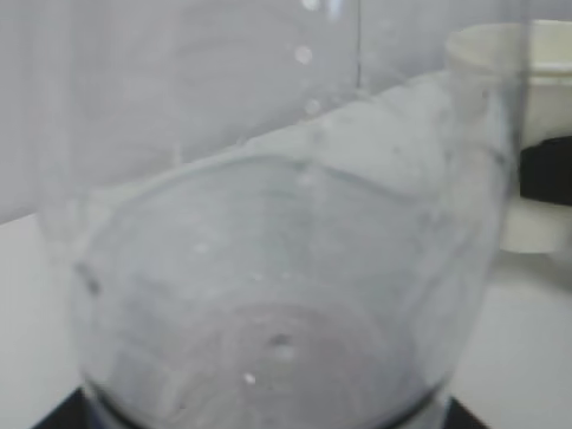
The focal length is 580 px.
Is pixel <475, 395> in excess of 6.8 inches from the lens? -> yes
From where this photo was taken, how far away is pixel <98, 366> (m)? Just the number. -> 0.239
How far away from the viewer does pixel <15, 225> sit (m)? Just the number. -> 0.352
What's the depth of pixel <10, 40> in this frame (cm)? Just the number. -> 34.1
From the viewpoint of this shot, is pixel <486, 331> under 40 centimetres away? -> yes
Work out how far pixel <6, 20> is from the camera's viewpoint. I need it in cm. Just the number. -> 33.6
